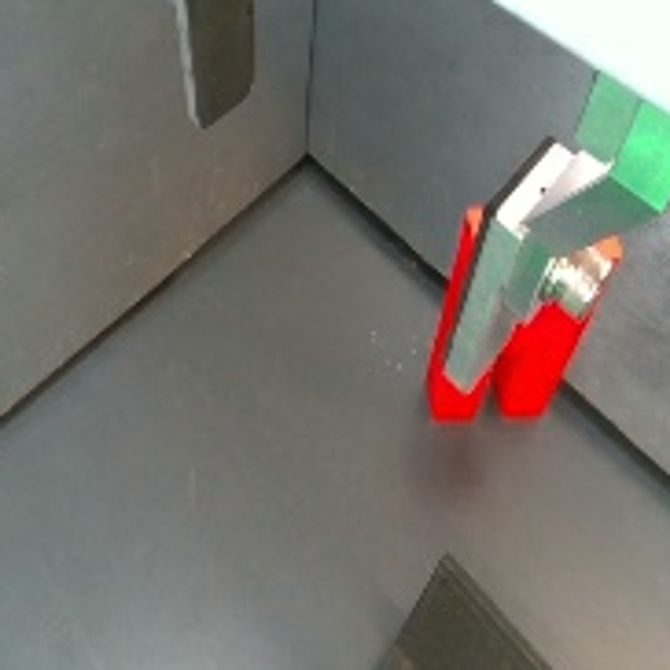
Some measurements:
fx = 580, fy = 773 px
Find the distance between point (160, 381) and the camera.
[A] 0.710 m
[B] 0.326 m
B
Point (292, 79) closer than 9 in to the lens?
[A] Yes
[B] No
B
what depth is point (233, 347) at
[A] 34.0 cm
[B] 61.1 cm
A
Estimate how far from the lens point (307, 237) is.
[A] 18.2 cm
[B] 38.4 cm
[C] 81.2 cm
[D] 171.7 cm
B
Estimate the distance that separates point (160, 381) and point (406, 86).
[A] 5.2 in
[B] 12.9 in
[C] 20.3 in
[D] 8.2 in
D
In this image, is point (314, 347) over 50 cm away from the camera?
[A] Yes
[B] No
B
